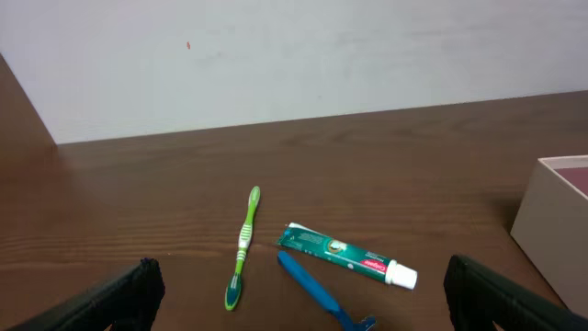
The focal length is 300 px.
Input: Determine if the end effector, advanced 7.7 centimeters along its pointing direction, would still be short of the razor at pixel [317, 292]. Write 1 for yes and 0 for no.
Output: 1
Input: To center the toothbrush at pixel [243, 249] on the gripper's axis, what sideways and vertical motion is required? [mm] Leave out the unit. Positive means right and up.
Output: -55, -148
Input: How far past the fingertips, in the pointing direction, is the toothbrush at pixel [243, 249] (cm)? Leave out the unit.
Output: 17.6
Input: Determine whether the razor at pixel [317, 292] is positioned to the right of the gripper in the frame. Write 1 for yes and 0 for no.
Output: 1
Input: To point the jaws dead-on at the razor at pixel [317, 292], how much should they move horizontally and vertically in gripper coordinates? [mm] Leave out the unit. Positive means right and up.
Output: 19, -137
